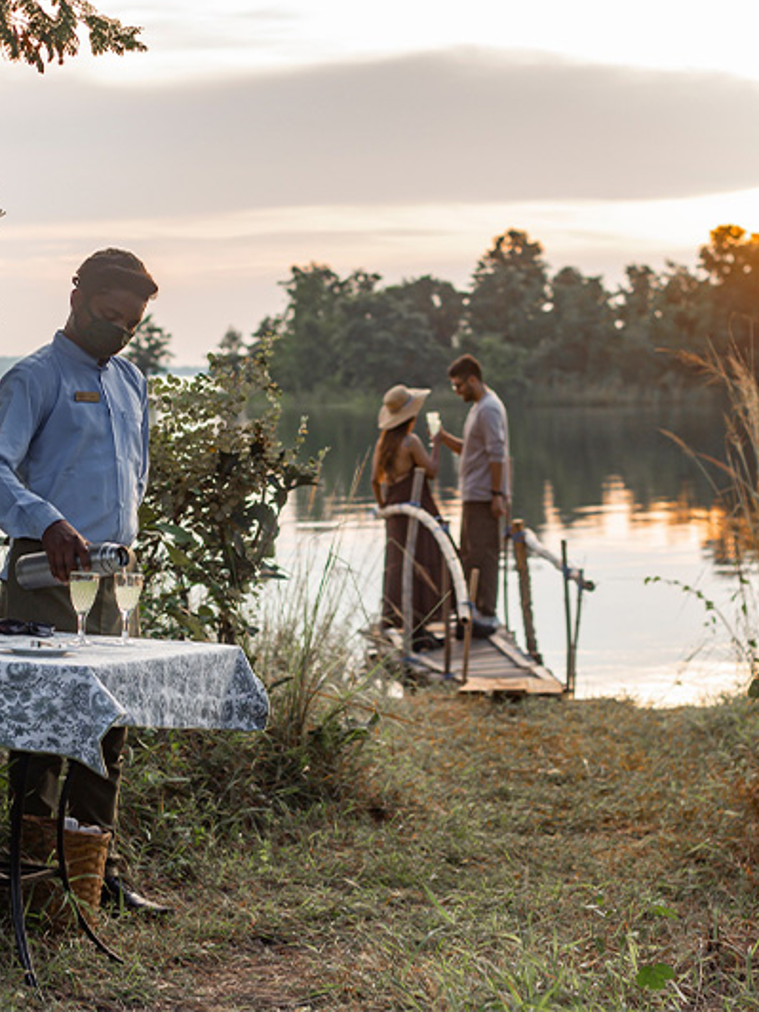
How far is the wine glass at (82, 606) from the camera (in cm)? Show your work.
Edge pixels: (83, 571), (83, 644)
Physical size: about 17.2 cm
Apparent size = 644 - 571 = 73 px
Focal length: about 1540 px
Depth = focal length * physical size / apparent size = 1540 * 17.2 / 73 = 362.8 cm
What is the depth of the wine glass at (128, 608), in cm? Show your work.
Edge pixels: (125, 570), (125, 643)
Physical size: about 17.6 cm
Apparent size = 643 - 570 = 73 px
Depth = focal length * physical size / apparent size = 1540 * 17.6 / 73 = 371.3 cm
